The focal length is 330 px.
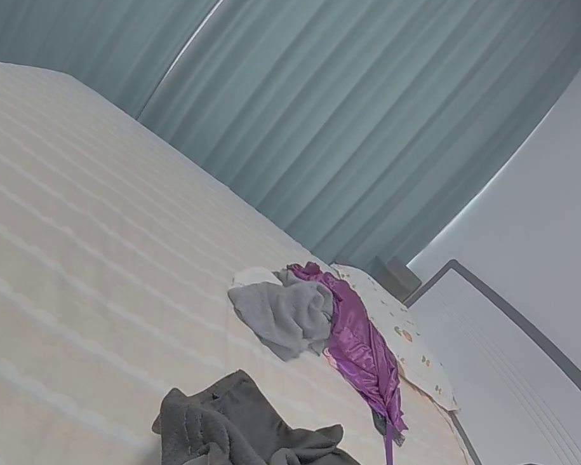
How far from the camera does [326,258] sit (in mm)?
1940

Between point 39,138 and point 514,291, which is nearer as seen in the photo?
point 39,138

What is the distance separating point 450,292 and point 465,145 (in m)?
0.858

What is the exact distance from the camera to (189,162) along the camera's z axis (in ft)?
4.369

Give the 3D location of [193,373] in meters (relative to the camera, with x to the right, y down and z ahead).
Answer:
(-0.112, 0.166, 0.352)

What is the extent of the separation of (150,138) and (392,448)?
127.4 cm

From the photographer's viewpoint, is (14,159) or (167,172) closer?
(14,159)

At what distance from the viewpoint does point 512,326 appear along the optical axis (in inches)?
44.78

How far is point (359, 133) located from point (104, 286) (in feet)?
5.274

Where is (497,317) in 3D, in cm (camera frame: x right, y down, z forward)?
(84.2, 30.4, 121.5)

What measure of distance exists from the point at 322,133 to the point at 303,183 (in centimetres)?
27.5

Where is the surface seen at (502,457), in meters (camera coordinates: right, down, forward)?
(0.701, 0.649, 0.807)

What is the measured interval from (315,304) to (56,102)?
3.013 ft

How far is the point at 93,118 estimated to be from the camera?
910mm

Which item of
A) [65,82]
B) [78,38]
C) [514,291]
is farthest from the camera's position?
[78,38]

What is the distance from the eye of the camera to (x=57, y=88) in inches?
36.54

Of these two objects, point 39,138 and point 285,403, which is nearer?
point 285,403

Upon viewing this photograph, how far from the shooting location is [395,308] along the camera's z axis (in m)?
1.413

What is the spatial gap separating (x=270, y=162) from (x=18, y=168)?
1.383 metres

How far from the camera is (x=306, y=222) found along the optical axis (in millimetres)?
1854

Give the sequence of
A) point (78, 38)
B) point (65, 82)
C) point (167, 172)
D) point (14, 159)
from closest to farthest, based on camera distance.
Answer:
point (14, 159), point (167, 172), point (65, 82), point (78, 38)

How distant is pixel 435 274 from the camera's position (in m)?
1.658

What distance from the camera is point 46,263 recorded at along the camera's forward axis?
31.1cm
